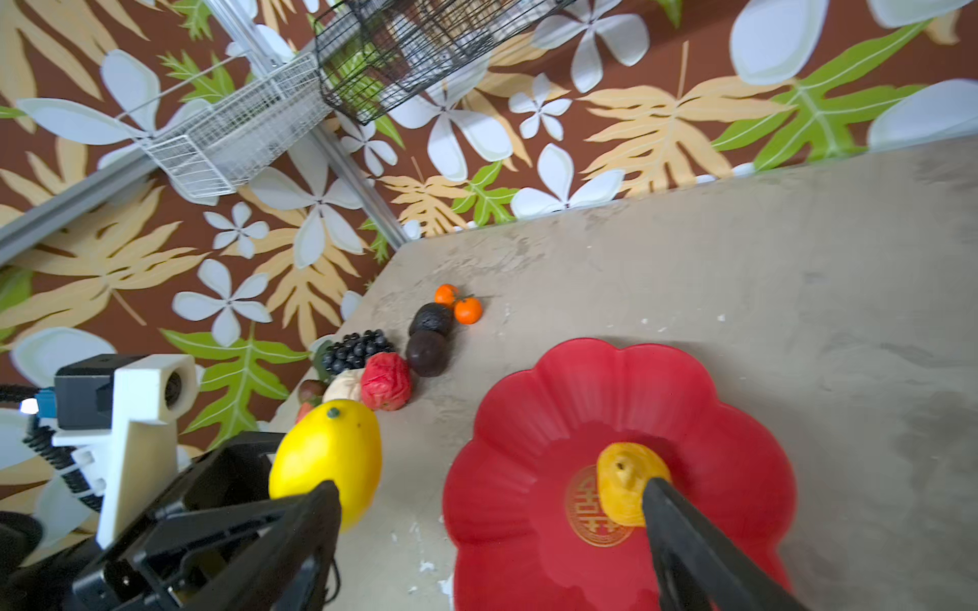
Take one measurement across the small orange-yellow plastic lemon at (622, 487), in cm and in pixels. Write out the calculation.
Physical span ≈ 5.7 cm
Opposite edges: (607, 516), (646, 446)
Span in pixels = √((646 − 607)² + (516 − 446)²) = 80 px
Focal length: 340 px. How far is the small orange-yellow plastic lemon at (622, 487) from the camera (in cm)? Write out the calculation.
Distance from the camera = focal length × physical span / span in pixels = 340 × 5.7 / 80 = 24.2 cm
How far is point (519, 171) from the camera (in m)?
0.640
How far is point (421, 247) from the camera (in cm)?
81.9
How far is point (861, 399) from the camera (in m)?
0.252
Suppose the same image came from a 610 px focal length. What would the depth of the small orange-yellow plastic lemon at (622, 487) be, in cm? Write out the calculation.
Distance from the camera = focal length × physical span / span in pixels = 610 × 5.7 / 80 = 43.5 cm
